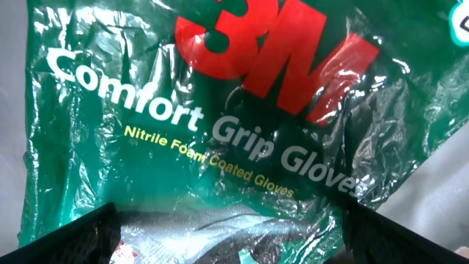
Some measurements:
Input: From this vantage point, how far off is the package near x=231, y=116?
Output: ~0.082m
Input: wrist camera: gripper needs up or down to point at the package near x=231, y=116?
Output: up
